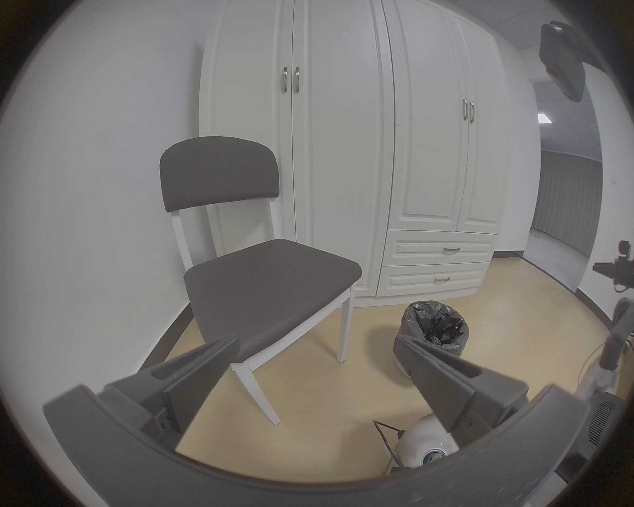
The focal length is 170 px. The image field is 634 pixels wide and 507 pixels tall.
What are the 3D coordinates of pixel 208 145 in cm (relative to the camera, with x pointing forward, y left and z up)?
(39.8, 31.3, 31.7)

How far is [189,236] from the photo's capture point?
785mm

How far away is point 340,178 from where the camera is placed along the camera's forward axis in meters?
0.631

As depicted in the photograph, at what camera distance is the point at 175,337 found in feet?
2.069

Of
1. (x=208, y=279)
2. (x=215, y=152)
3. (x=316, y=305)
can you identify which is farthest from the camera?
(x=215, y=152)

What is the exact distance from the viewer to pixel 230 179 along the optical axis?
1.532 feet

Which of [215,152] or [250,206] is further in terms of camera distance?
[250,206]

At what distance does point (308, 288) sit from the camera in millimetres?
355

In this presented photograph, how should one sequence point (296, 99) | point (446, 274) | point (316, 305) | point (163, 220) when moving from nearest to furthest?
point (316, 305), point (296, 99), point (163, 220), point (446, 274)

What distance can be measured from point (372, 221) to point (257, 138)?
0.578 meters

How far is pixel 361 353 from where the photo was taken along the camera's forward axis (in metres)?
0.645

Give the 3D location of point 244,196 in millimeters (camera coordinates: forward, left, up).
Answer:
(515, 231, 185)

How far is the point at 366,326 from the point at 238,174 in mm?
835

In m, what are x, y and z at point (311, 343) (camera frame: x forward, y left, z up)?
(0.705, 0.017, -0.395)

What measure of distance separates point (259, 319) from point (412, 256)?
2.530 feet

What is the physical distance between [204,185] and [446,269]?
1.154 m

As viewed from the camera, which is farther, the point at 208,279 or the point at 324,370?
the point at 324,370

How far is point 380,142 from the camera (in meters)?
0.569

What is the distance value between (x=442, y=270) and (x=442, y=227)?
0.840 feet

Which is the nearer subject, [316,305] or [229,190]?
[316,305]

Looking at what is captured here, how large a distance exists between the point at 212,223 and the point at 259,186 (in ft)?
1.060

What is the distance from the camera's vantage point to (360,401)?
45.7cm

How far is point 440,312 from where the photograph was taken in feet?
1.745
